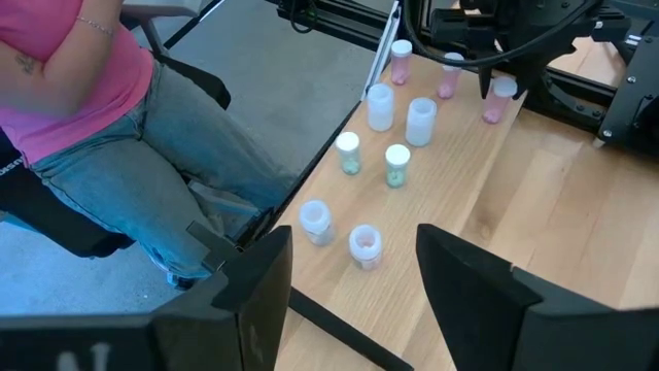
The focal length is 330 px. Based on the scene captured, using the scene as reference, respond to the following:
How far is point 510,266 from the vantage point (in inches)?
2.93

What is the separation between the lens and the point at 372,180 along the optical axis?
1.410 feet

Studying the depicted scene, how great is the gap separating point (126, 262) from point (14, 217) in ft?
1.976

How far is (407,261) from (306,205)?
0.432 feet

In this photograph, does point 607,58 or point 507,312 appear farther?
point 607,58

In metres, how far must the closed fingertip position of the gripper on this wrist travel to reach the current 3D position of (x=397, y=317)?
0.274

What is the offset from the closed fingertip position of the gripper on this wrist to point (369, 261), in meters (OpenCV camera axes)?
(0.028, 0.061, 0.232)

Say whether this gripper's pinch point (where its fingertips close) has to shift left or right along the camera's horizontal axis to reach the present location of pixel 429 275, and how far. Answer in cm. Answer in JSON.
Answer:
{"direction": "right", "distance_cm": 1.9}

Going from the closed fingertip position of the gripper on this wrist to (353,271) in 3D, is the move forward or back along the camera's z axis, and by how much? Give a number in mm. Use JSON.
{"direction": "forward", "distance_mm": 269}

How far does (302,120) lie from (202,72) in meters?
0.759

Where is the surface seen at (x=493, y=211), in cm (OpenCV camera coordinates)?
(21.4, 3.7, 43.2)

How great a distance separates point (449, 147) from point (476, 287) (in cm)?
38.9

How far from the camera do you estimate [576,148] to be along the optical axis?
45.6 cm

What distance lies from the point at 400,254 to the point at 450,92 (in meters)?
0.241

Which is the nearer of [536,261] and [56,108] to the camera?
[536,261]

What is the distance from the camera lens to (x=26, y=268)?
4.692ft

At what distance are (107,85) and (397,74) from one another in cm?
55.7

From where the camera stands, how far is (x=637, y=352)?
0.040 metres

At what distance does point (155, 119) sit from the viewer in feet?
2.387

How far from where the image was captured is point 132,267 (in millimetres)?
1365

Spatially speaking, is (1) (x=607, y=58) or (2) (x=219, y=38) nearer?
(1) (x=607, y=58)

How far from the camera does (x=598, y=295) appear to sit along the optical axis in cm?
36.8

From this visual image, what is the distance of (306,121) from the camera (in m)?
1.674

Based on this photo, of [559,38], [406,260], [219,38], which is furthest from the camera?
[219,38]

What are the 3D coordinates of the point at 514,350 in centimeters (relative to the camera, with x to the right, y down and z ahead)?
(3.5, 3.2, 6.2)

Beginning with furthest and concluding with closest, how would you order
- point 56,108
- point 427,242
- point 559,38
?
1. point 56,108
2. point 559,38
3. point 427,242

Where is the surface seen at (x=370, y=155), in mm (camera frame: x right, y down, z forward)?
(53, -39, 449)
